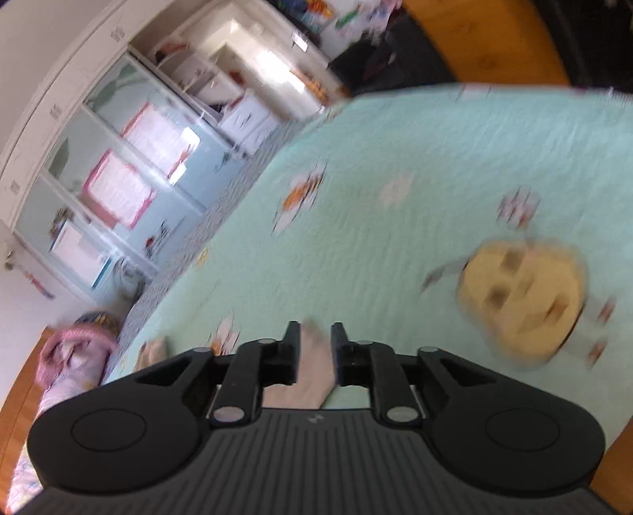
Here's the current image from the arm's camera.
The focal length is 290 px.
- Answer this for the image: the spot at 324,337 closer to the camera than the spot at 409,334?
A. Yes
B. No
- B
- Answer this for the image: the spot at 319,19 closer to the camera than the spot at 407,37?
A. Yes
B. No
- B
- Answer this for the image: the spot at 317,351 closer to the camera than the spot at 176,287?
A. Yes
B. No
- A
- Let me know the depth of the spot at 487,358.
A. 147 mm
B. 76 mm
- A
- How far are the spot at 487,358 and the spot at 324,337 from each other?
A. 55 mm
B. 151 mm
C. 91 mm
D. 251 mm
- B
